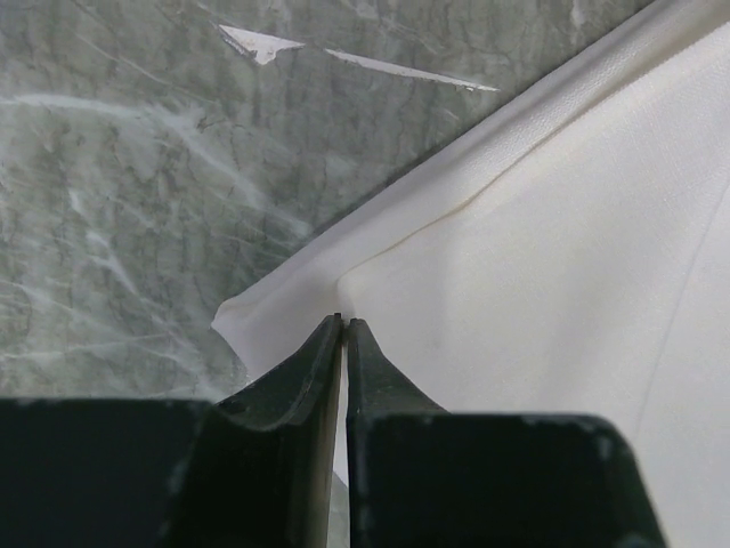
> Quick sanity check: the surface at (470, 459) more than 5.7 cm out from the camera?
no
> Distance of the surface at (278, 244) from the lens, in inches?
around 6.6 in
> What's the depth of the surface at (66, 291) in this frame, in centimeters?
around 16.2 cm
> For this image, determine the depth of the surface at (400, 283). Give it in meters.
around 0.171 m
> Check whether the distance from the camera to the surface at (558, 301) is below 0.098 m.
no
